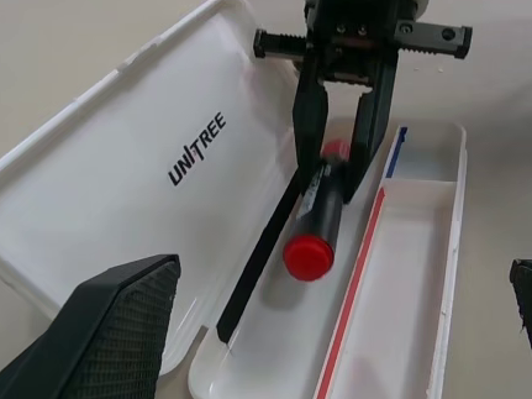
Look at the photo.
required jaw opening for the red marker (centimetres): 2
